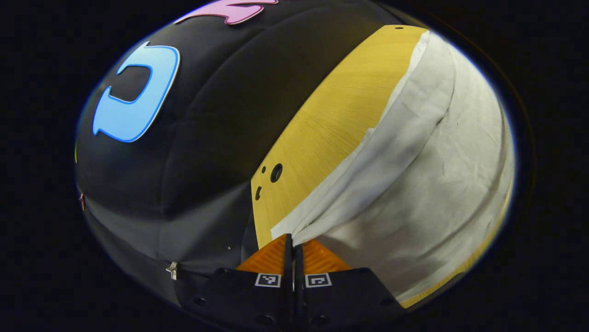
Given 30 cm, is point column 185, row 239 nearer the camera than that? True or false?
false
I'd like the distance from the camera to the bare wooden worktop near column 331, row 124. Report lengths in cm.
27.0 cm
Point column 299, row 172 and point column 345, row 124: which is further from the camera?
point column 299, row 172
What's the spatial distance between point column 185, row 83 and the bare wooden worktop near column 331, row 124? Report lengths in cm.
34.0 cm
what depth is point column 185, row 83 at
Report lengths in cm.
20.4 cm
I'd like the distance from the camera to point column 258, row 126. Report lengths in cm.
39.8 cm
